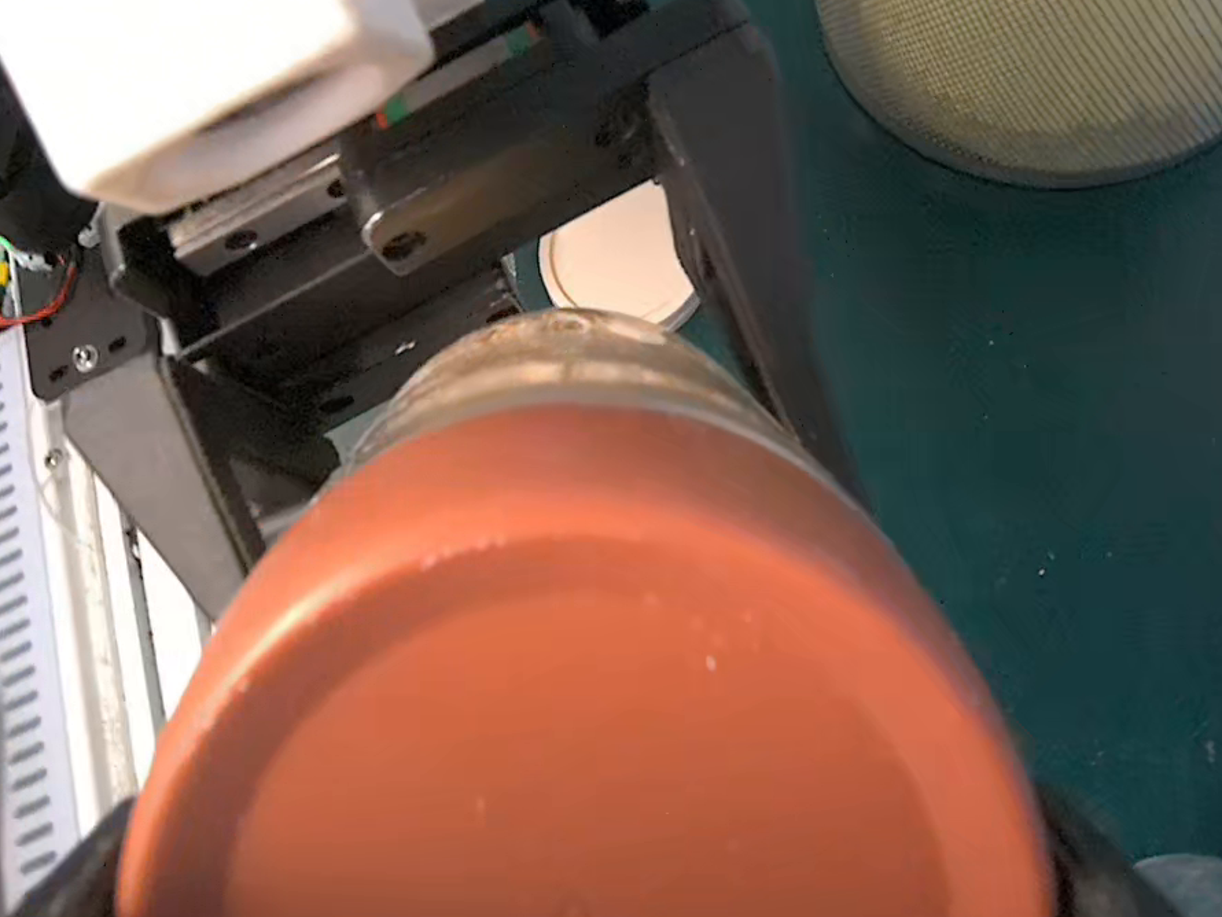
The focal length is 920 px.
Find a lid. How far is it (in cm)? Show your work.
Position in the image: (593, 895)
Edges: (140, 802), (1031, 802)
Span in the image = 1031 - 140 = 891 px
True span: about 7.4 cm
Distance from the camera = focal length * true span / span in the image = 920 * 7.4 / 891 = 7.6 cm
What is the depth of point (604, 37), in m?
0.16
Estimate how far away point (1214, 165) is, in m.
0.40
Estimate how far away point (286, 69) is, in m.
0.07
